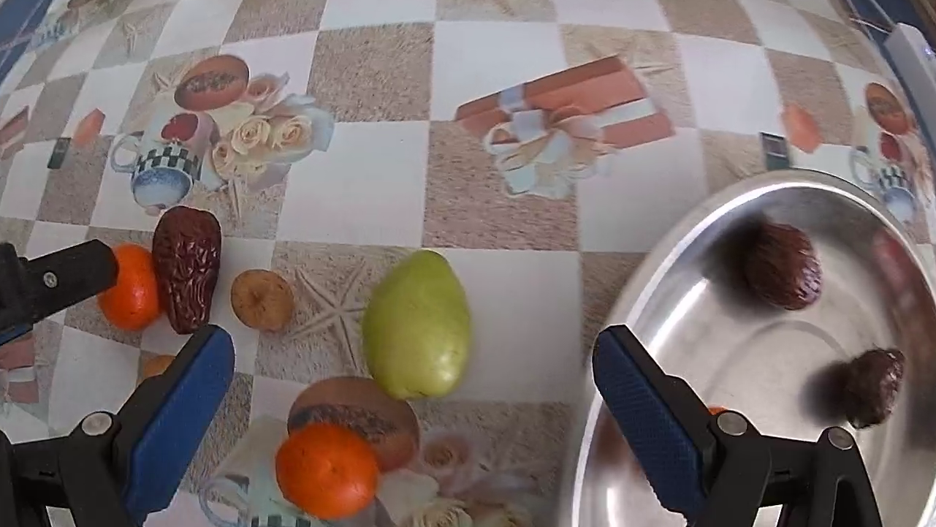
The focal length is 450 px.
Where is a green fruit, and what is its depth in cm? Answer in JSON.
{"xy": [418, 332], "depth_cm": 14.0}
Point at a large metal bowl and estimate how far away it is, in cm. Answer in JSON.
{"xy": [755, 359], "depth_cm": 14.4}
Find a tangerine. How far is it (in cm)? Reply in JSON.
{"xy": [324, 468], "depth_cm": 12.9}
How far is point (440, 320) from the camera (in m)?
0.142
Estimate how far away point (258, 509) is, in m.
0.148
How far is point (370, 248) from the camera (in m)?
0.192
